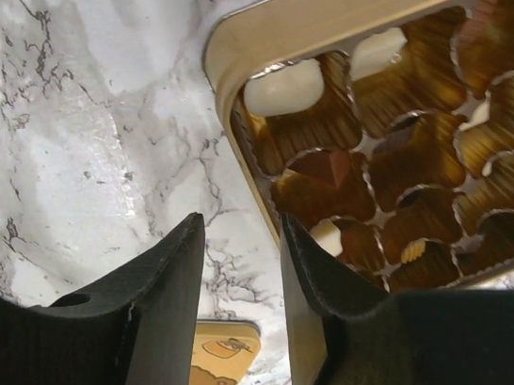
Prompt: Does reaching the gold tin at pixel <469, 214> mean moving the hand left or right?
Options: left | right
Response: right

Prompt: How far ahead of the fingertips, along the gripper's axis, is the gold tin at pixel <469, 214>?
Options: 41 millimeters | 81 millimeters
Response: 41 millimeters

